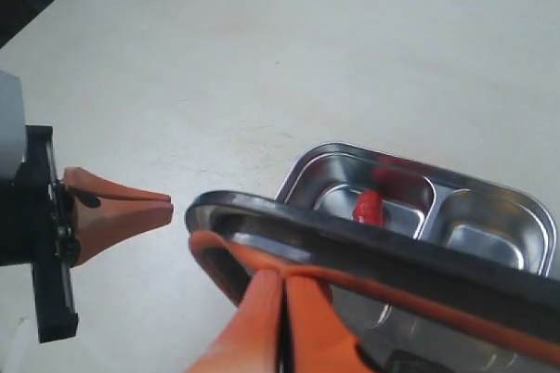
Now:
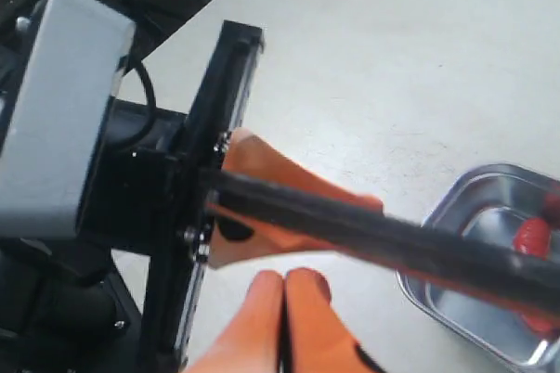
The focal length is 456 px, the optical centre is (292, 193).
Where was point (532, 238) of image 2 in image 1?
[367, 209]
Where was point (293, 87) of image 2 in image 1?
[139, 93]
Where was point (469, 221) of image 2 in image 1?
[316, 200]
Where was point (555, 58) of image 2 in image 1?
[374, 48]
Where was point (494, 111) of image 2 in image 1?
[329, 100]
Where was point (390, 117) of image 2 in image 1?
[238, 113]
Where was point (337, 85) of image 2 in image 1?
[185, 87]
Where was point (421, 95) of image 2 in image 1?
[264, 90]
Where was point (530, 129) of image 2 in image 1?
[359, 112]
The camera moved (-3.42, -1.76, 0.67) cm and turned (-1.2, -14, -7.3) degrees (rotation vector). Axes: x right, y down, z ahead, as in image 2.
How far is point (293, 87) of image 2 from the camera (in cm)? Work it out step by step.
Same point in image 1: (139, 93)
Lens distortion: small
Without the rotation = (139, 93) rotated by (1.2, 14, 7.3) degrees = (269, 77)
Shift in x = 269 - 293 = -24 px
Pixels from centre = 269 - 292 = -23 px
Depth = (focal length * move right - pixels from centre * move ahead) / shift = (456 * (-3.42) - (-23) * 0.67) / (-24) = (-1559.52 - (-15.41)) / (-24) = -1544.11 / (-24) = 64.3 cm
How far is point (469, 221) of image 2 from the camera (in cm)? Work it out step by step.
Same point in image 1: (316, 200)
Lens distortion: small
Without the rotation = (316, 200) rotated by (1.2, 14, 7.3) degrees = (431, 201)
Shift in x = 431 - 469 = -38 px
Pixels from centre = 431 - 292 = 139 px
Depth = (focal length * move right - pixels from centre * move ahead) / shift = (456 * (-3.42) - 139 * 0.67) / (-38) = (-1559.52 - 93.13) / (-38) = -1652.65 / (-38) = 43.5 cm
